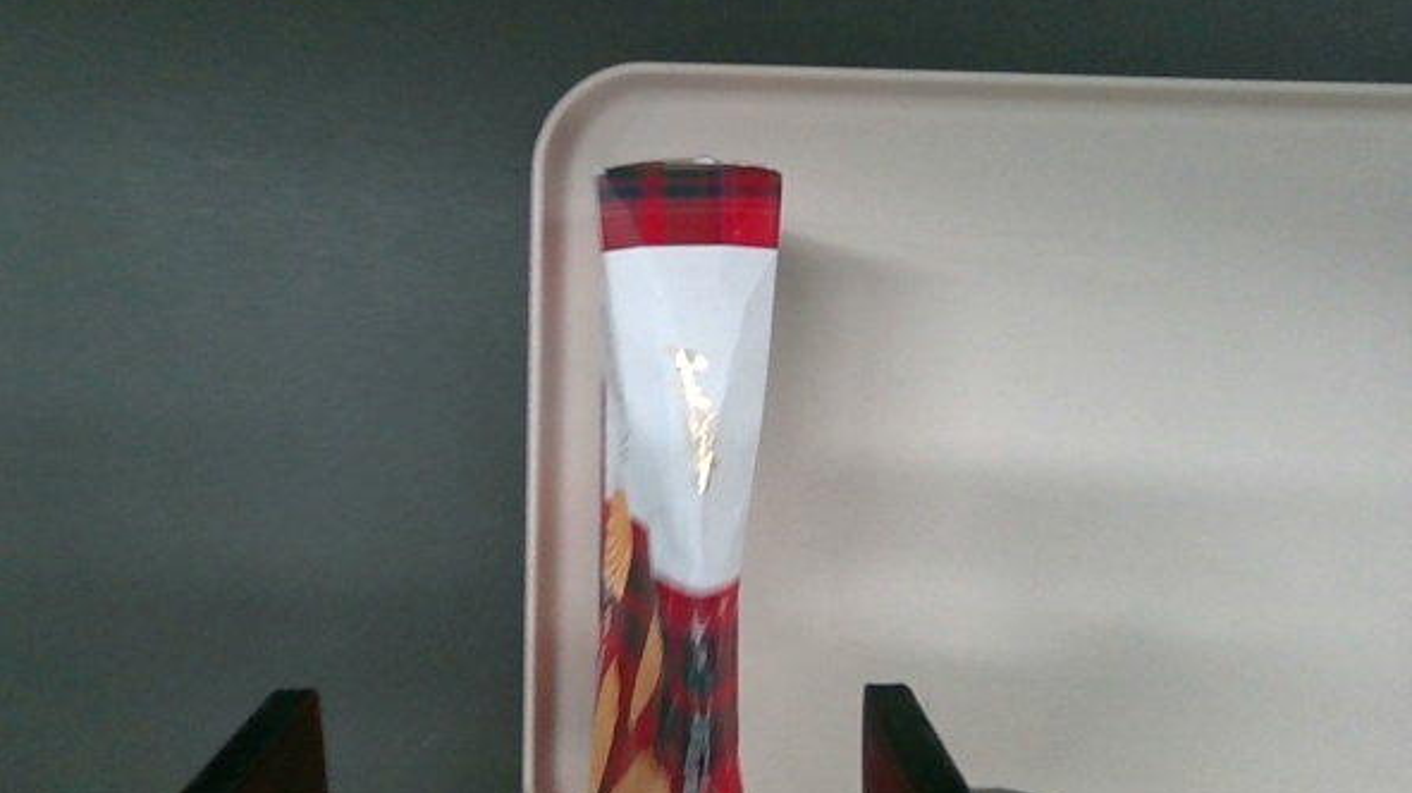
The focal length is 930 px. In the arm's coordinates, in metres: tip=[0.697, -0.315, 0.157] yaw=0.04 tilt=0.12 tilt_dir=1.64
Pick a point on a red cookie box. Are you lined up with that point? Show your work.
Red cookie box: at (686, 603)
Spot straight below the gripper: (602, 616)
Error right in the picture ~ 0.019 m
Error up in the picture ~ 0.007 m
Picture right, in the arm's axes = (cos(yaw), sin(yaw)) = (cos(0.04), sin(0.04)) = (0.999, 0.040)
Picture up, in the arm's axes = (-sin(yaw), cos(yaw)) = (-0.040, 0.999)
Move = error right * picture right + error up * picture up = 0.019 * (0.999, 0.040) + 0.007 * (-0.040, 0.999) = (0.019, 0.008) m
New position = tip + move = (0.697, -0.315) + (0.019, 0.008) = (0.716, -0.307) m
Distance to move = sqrt(0.019**2 + 0.008**2) = 0.021 m
Lined up (within 0.02 m)? 0.021 >= 0.02, so no
